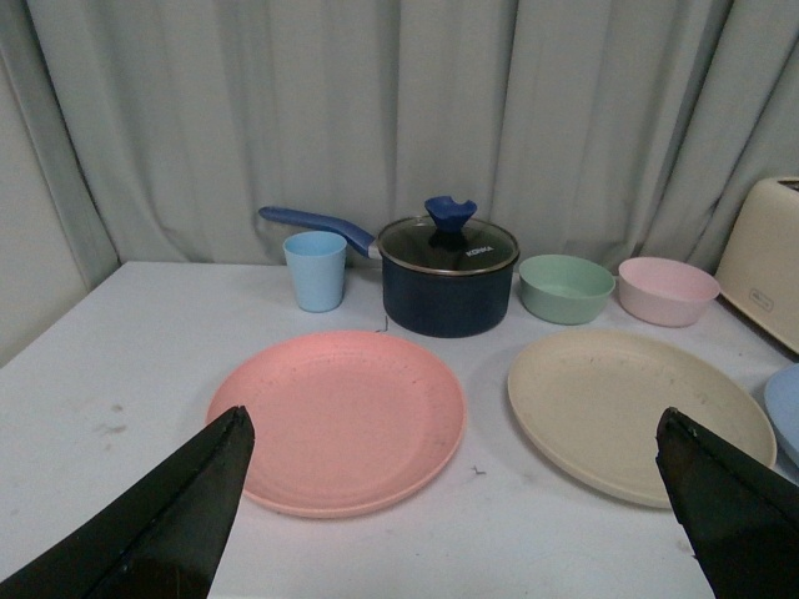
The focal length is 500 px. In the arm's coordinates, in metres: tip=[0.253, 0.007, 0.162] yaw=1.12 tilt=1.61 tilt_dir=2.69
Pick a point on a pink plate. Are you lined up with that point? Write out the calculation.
Pink plate: pixel (336, 418)
Where the gripper would land if lowered vertically: below the picture
Error right in the picture: about -0.056 m
Error up in the picture: about 0.279 m
Picture right, in the arm's axes = (cos(yaw), sin(yaw)) = (cos(1.12), sin(1.12)) = (0.436, 0.900)
Picture up, in the arm's axes = (-sin(yaw), cos(yaw)) = (-0.900, 0.436)
Move = error right * picture right + error up * picture up = -0.056 * (0.436, 0.900) + 0.279 * (-0.900, 0.436) = (-0.276, 0.071) m
Target = tip + move = (0.253, 0.007) + (-0.276, 0.071) = (-0.023, 0.078) m
Length of the move = sqrt((-0.276)^2 + 0.071^2) = 0.285 m
Lined up (within 0.02 m)? 0.285 >= 0.02, so no
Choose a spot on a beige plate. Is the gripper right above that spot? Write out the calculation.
Beige plate: pixel (638, 406)
Where the gripper would land if lowered vertically: below the picture
Error right in the picture: about 0.231 m
Error up in the picture: about 0.295 m
Picture right, in the arm's axes = (cos(yaw), sin(yaw)) = (cos(1.12), sin(1.12)) = (0.436, 0.900)
Picture up, in the arm's axes = (-sin(yaw), cos(yaw)) = (-0.900, 0.436)
Move = error right * picture right + error up * picture up = 0.231 * (0.436, 0.900) + 0.295 * (-0.900, 0.436) = (-0.165, 0.337) m
Target = tip + move = (0.253, 0.007) + (-0.165, 0.337) = (0.088, 0.344) m
Length of the move = sqrt((-0.165)^2 + 0.337^2) = 0.375 m
Lined up (within 0.02 m)? 0.375 >= 0.02, so no
